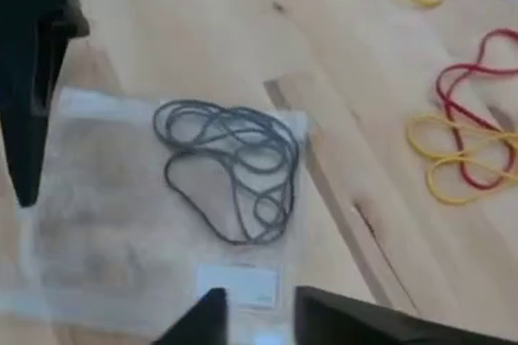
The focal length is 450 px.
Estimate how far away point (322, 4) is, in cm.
33.3
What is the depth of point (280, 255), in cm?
26.3
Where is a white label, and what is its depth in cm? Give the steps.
Location: (248, 284)
Endpoints: (196, 280), (278, 290)
Apparent size = √((278 − 196)² + (290 − 280)²) = 83 px
True size ≈ 4.7 cm
Distance = focal length × true size ÷ apparent size = 450 × 4.7 ÷ 83 = 25.5 cm
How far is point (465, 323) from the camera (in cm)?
24.8
